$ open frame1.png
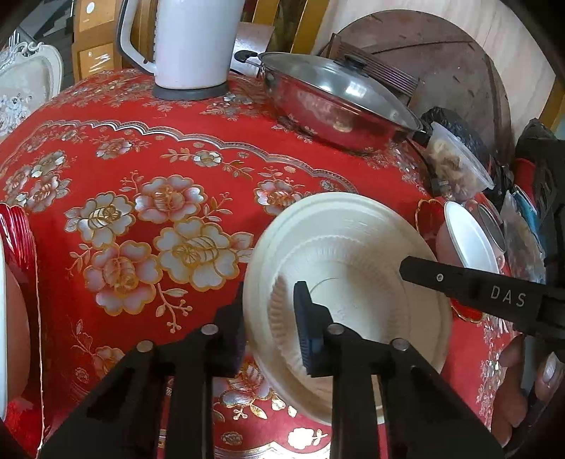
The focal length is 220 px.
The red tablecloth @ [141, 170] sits 179 mm from the camera.
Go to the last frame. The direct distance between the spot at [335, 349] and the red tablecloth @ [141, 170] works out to 212 mm.
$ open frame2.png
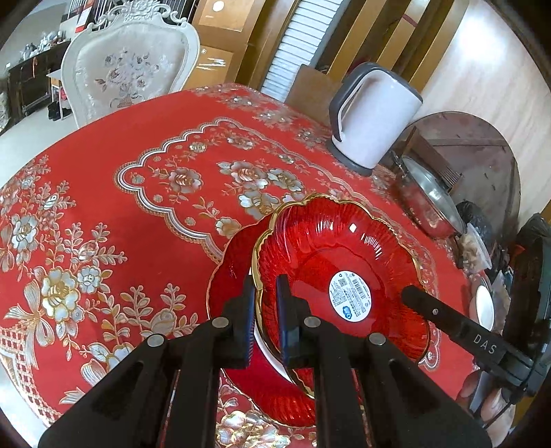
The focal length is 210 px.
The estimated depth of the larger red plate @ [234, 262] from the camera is 149 mm.
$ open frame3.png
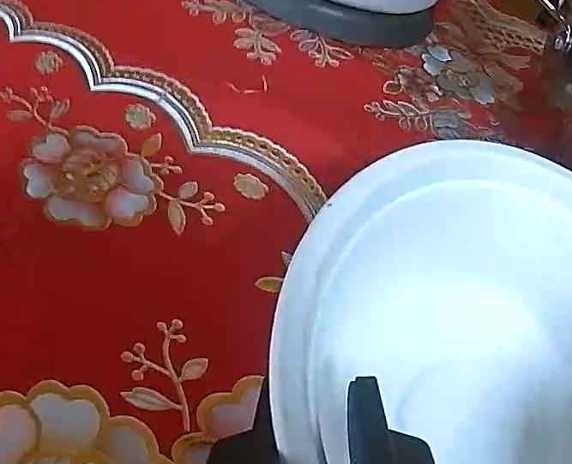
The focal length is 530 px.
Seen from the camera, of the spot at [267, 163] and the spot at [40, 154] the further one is the spot at [267, 163].
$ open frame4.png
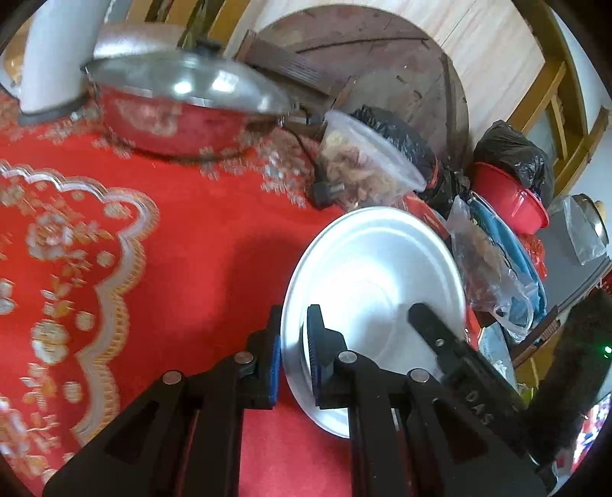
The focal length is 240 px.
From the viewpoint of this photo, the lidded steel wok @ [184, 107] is 143 mm away.
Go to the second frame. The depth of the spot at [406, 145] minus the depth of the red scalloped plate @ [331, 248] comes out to 600 mm.
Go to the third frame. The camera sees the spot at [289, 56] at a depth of 242 mm.
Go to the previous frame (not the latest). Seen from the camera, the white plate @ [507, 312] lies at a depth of 166 mm.
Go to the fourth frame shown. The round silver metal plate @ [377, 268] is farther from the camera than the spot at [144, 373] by 54 mm.
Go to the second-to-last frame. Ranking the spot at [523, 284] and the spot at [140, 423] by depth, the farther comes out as the spot at [523, 284].
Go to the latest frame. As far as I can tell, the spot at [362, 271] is 150 mm from the camera.
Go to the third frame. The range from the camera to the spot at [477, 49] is 309 mm.
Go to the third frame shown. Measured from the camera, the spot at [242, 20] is 248 mm away.
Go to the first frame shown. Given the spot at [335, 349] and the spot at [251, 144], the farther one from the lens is the spot at [251, 144].
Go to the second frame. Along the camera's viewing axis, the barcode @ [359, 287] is 160 mm out.
